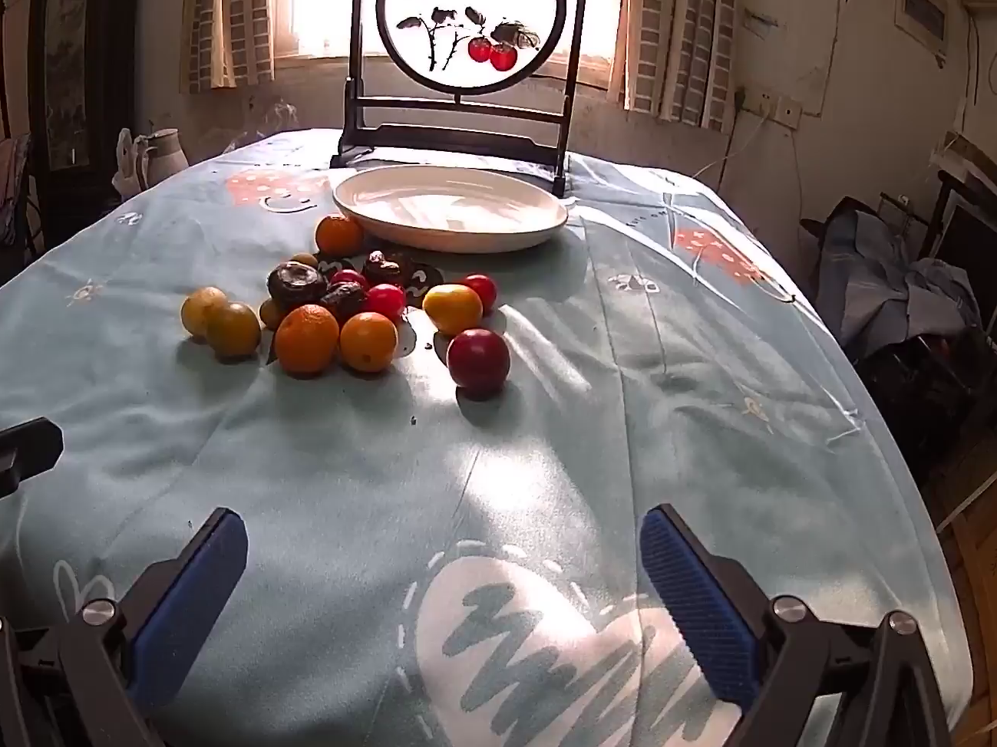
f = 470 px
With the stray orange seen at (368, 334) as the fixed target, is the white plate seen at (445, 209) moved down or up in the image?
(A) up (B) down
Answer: (B) down
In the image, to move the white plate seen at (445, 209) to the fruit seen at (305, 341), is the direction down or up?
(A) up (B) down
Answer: (B) down
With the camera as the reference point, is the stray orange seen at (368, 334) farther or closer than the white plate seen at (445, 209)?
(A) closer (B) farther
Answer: (A) closer
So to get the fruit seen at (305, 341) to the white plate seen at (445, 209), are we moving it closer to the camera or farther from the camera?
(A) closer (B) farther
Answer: (B) farther
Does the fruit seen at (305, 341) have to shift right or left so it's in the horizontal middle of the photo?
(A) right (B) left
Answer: (A) right
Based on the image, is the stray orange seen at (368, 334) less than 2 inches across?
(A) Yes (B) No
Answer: (A) Yes
